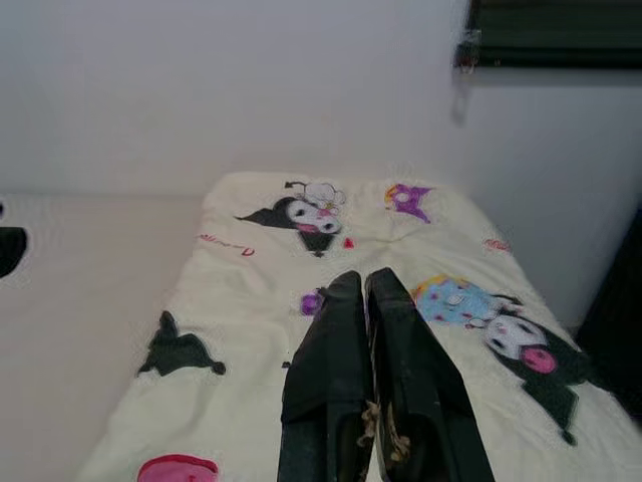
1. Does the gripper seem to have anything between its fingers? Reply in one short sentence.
No, the gripper doesn't appear to be holding anything.
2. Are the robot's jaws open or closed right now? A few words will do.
Closed, or very nearly so
3. Which has the lower depth value, point <391, 456> or the quilt at <251, 302>? Reply in plain English.
Of point <391, 456> and the quilt at <251, 302>, nearest the camera position is point <391, 456>.
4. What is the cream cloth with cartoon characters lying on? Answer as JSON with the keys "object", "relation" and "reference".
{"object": "cream cloth with cartoon characters", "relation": "on", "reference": "pale flat surface"}
